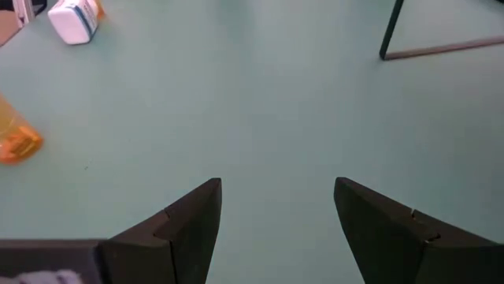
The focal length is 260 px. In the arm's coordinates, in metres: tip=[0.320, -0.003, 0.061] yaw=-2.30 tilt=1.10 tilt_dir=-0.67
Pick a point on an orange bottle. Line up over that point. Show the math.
Orange bottle: at (21, 140)
Going straight down, the gripper lands at: (283, 250)
Offset right in the picture ≈ -0.231 m
Offset up in the picture ≈ 0.097 m
Picture right, in the arm's axes = (cos(yaw), sin(yaw)) = (cos(-2.30), sin(-2.30)) = (-0.666, -0.746)
Picture up, in the arm's axes = (-sin(yaw), cos(yaw)) = (0.746, -0.666)
Move = offset right * picture right + offset up * picture up = -0.231 * (-0.666, -0.746) + 0.097 * (0.746, -0.666) = (0.226, 0.108) m
Goal = tip + move = (0.320, -0.003) + (0.226, 0.108) = (0.546, 0.105) m
Length of the move = sqrt(0.226^2 + 0.108^2) = 0.250 m
Lined up before moving (within 0.02 m)? 0.250 >= 0.02, so no
